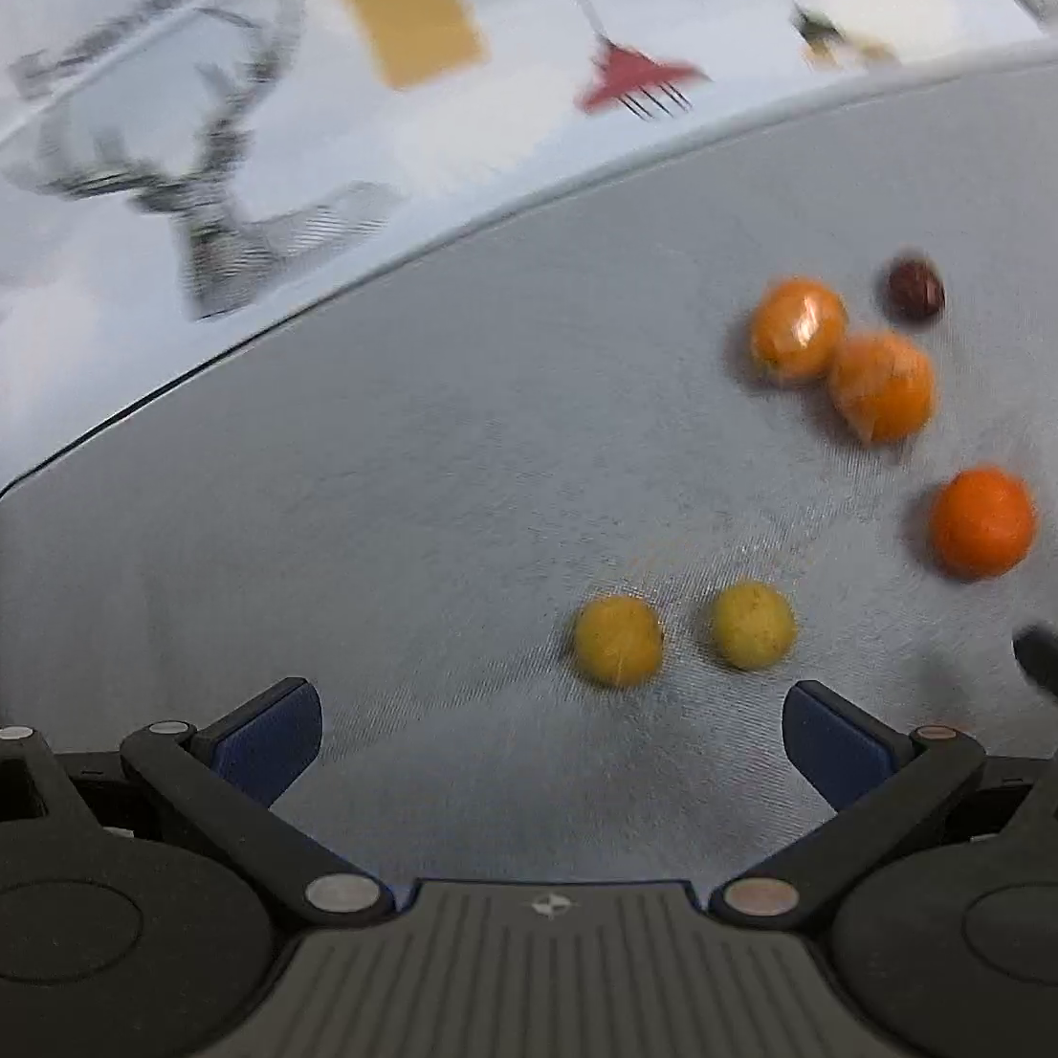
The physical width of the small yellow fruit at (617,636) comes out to 26 mm.
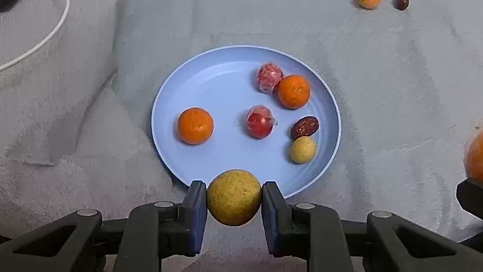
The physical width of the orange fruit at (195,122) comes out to 37 mm.
